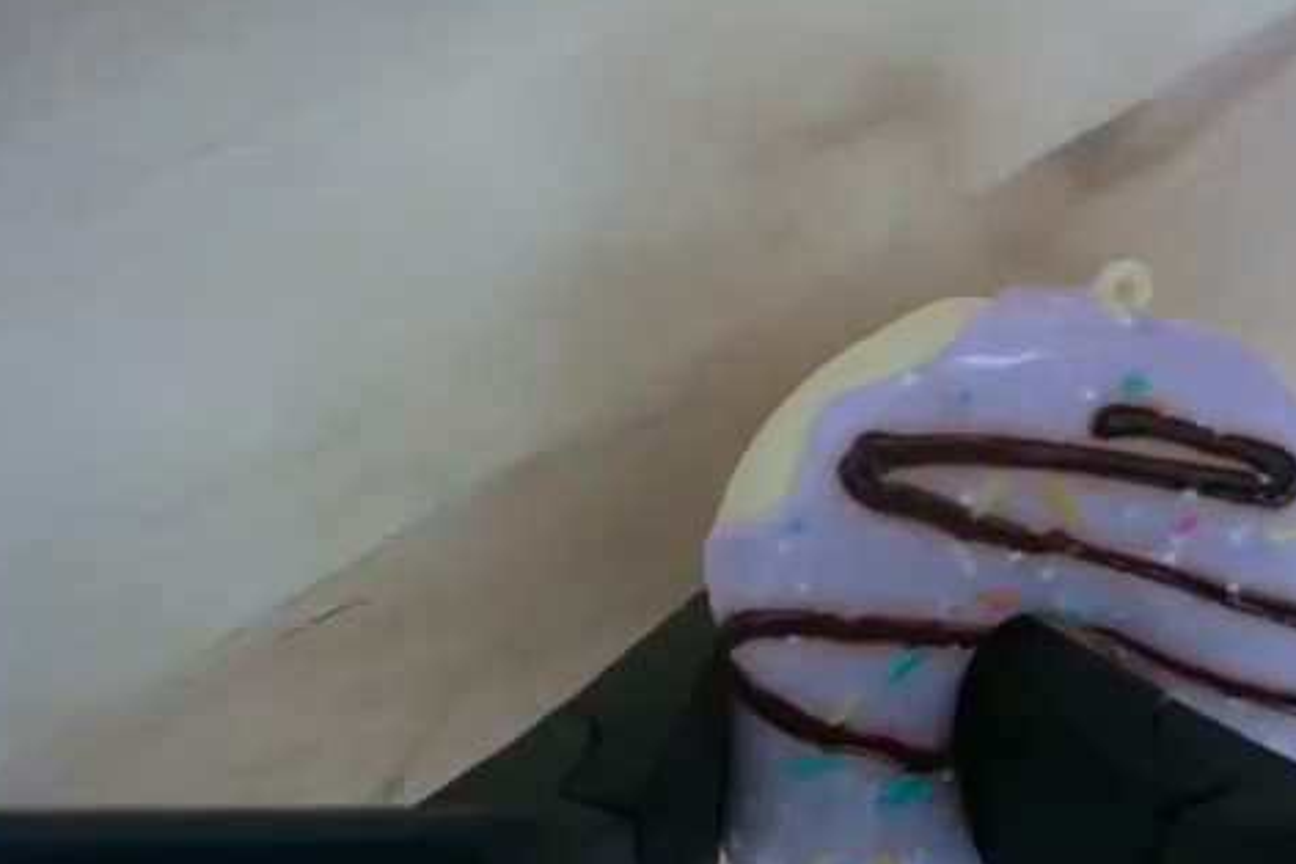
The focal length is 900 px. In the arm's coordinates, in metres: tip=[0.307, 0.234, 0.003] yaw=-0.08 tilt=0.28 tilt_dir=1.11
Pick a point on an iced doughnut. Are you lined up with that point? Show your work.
Iced doughnut: at (1046, 458)
Going straight down, the gripper lands at: (844, 627)
Error right in the image: about 0.014 m
Error up in the image: about 0.022 m
Image right, in the arm's axes = (cos(yaw), sin(yaw)) = (cos(-0.08), sin(-0.08)) = (0.997, -0.080)
Image up, in the arm's axes = (-sin(yaw), cos(yaw)) = (0.080, 0.997)
Move = error right * image right + error up * image up = 0.014 * (0.997, -0.080) + 0.022 * (0.080, 0.997) = (0.016, 0.021) m
Goal = tip + move = (0.307, 0.234) + (0.016, 0.021) = (0.323, 0.255) m
Length of the move = sqrt(0.016^2 + 0.021^2) = 0.026 m
Lined up (within 0.02 m)? 0.026 >= 0.02, so no
